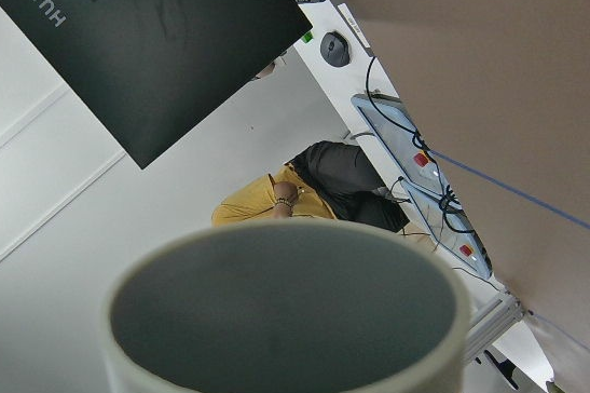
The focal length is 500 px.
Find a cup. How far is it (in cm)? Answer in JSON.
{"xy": [268, 326], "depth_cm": 15.4}
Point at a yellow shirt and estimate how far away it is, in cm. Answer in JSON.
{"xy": [252, 202], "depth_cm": 215.0}
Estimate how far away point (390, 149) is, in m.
1.214
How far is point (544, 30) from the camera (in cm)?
38.7
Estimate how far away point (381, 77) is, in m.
1.031
